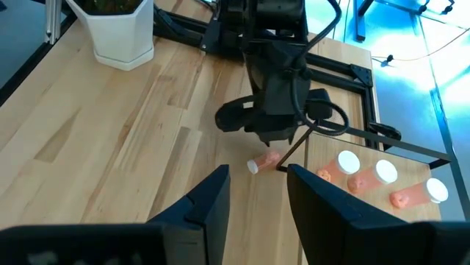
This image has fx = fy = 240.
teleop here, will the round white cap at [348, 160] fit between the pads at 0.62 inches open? no
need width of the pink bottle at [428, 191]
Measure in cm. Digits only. 2.5
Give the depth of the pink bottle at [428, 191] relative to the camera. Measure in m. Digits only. 0.273
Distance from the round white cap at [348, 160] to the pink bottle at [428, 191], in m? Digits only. 0.103
